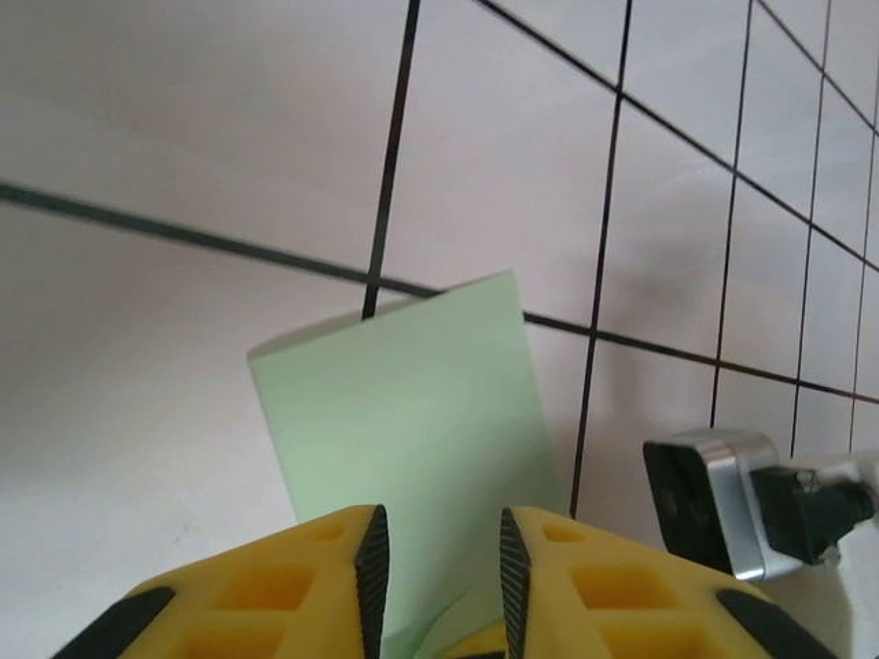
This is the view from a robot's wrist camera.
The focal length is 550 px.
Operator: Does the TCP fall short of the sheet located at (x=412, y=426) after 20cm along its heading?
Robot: no
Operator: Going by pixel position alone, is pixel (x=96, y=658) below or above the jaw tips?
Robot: below
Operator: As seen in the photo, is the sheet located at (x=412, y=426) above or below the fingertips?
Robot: above
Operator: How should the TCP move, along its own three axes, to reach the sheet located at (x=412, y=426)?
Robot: 0.9cm left, then 2.6cm down, then 6.6cm forward
